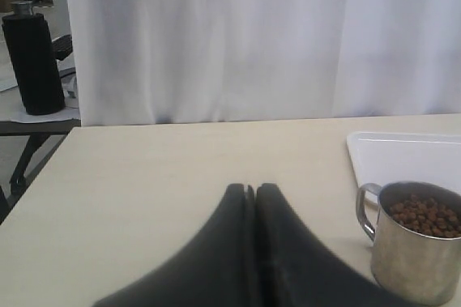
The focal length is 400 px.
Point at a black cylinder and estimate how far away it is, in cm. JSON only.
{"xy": [26, 31], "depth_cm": 68.8}
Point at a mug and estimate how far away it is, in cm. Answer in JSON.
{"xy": [416, 266], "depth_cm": 33.3}
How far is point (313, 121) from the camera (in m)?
0.70
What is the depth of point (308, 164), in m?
0.57
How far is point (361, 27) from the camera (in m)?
0.66
